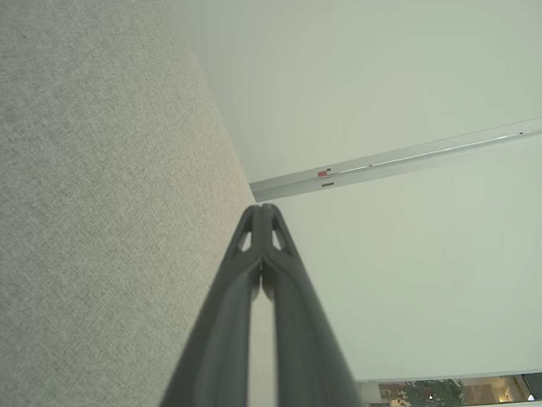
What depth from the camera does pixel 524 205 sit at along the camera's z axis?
32.81 inches

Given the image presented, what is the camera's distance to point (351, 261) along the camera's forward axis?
97.4cm

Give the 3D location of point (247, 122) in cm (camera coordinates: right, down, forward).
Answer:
(-6.0, -21.5, 75.6)

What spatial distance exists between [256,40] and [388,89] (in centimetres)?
32.7

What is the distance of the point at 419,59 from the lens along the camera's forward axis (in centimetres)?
65.1

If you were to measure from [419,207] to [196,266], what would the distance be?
2.492 ft

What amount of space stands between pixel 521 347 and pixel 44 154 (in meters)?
1.50

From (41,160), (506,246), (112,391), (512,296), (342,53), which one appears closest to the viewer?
(41,160)

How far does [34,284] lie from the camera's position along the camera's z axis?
142 millimetres

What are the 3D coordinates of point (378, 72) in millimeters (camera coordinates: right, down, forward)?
(246, -299, 671)

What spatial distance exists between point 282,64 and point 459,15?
0.37 m

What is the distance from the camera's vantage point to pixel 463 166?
78.8cm

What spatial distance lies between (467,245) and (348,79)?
0.63m

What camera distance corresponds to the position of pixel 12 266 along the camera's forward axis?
13.4 centimetres

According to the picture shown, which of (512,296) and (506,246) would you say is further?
(512,296)

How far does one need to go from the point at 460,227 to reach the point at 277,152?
58.2cm

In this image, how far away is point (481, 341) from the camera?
111.4 cm

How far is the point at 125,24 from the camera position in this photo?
250mm

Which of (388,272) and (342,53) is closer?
(342,53)

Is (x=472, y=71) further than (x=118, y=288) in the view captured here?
Yes

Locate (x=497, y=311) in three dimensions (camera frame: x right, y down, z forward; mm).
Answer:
(780, 370, 1034)

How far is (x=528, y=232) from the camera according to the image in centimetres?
87.5

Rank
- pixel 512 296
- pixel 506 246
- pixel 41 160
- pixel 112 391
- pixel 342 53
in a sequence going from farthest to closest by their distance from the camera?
pixel 512 296
pixel 506 246
pixel 342 53
pixel 112 391
pixel 41 160
